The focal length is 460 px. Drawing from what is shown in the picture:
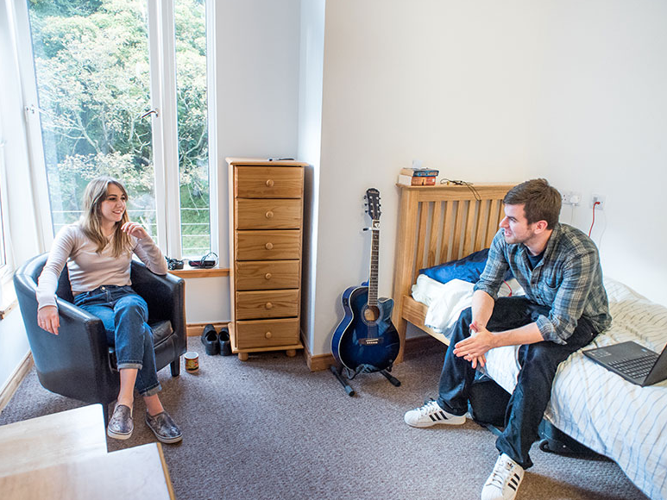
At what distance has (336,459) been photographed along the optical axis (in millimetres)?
1936

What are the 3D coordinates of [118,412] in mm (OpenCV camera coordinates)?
(-916, 693, 1912)

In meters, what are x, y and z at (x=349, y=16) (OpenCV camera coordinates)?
(0.08, -1.16, 2.33)

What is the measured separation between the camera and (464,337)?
2142mm

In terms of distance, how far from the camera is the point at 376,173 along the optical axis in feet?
8.40

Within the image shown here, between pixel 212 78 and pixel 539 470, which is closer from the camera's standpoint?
pixel 539 470

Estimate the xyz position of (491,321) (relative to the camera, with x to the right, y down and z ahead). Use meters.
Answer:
(0.72, 0.33, 2.13)

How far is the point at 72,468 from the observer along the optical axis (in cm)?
77

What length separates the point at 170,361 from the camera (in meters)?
2.22

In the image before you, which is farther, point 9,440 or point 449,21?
point 449,21

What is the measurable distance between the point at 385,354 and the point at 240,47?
1.97m

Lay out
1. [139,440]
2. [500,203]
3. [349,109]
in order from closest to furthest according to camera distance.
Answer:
[139,440], [349,109], [500,203]

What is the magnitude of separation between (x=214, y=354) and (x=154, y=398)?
29.3 inches

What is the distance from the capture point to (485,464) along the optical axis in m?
1.97

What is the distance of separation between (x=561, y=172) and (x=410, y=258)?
3.63 feet

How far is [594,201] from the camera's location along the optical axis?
270 centimetres

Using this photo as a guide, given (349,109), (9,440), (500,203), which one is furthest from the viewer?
(500,203)

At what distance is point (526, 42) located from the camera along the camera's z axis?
2779mm

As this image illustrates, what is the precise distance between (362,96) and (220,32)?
3.13 feet

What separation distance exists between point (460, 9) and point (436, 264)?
140cm

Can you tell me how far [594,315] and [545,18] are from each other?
6.04ft

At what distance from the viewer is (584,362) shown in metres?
1.79

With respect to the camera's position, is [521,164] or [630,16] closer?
[630,16]
